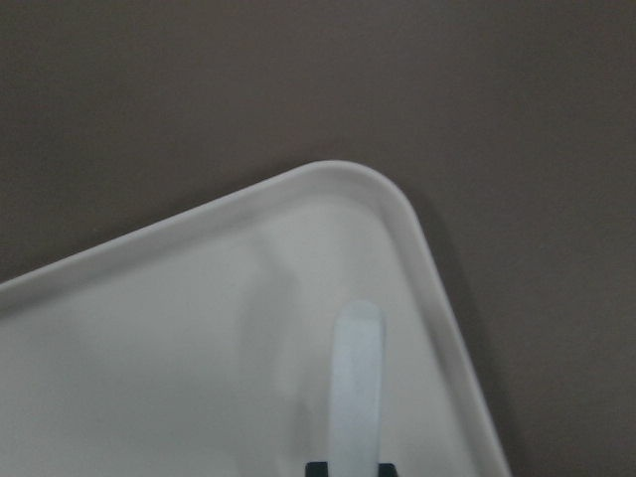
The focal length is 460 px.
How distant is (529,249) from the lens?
192 mm

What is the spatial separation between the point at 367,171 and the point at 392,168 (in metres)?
0.018

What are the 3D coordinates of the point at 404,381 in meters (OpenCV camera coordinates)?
(0.035, 0.056, 0.187)

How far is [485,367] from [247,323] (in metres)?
0.099

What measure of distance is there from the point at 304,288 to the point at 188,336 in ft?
0.164

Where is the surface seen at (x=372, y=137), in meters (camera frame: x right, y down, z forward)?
(0.022, -0.043, 0.190)

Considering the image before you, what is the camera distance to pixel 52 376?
0.181m

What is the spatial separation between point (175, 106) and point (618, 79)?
186mm

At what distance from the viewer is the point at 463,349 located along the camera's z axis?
0.581ft

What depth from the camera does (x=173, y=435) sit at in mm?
183

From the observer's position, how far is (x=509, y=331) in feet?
0.625

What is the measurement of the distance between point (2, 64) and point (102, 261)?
3.58 inches

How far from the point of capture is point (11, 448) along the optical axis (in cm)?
18.0

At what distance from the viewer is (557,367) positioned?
19.1cm

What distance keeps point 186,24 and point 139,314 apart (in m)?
0.119

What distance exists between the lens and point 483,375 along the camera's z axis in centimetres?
19.0

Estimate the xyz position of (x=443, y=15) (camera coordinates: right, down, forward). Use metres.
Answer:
(0.052, -0.094, 0.192)

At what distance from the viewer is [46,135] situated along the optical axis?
18.5cm
